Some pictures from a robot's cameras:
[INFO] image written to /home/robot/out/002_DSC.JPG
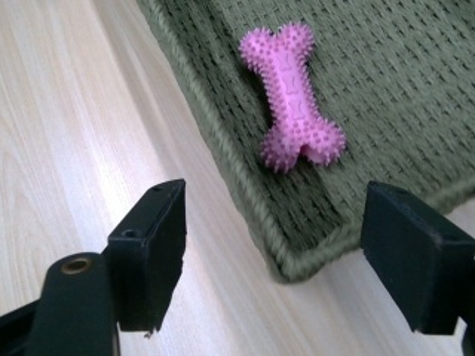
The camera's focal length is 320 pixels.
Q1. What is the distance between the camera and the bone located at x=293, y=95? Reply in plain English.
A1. Estimated at 22.7 centimetres.

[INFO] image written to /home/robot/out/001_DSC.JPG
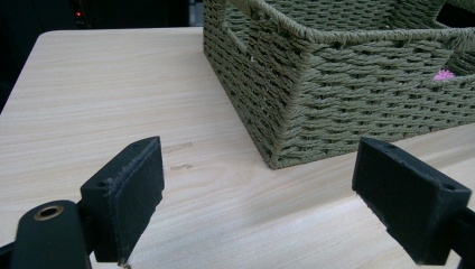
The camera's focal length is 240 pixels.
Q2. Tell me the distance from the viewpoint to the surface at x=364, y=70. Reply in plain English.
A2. Estimated at 18.7 centimetres.

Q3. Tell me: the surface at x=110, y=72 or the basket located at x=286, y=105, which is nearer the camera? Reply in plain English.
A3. The basket located at x=286, y=105 is in front.

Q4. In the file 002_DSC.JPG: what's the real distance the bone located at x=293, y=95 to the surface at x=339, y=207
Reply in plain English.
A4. It's about 8.6 centimetres.

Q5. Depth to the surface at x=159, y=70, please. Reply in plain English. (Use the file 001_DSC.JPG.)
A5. I'd say 33.7 centimetres.

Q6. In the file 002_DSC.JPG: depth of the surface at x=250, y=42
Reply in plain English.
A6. It's 24.4 centimetres away.

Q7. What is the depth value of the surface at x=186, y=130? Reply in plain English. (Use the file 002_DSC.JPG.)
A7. Roughly 26.9 centimetres from the viewpoint.

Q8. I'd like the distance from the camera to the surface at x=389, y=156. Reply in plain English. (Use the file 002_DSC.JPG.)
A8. Around 23.6 centimetres.

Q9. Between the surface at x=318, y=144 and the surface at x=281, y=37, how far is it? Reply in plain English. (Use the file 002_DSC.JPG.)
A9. roughly 9.2 centimetres

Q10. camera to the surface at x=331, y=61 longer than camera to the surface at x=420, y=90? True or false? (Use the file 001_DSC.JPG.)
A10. false

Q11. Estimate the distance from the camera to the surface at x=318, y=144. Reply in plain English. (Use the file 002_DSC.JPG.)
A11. It's roughly 21.4 centimetres from the lens.

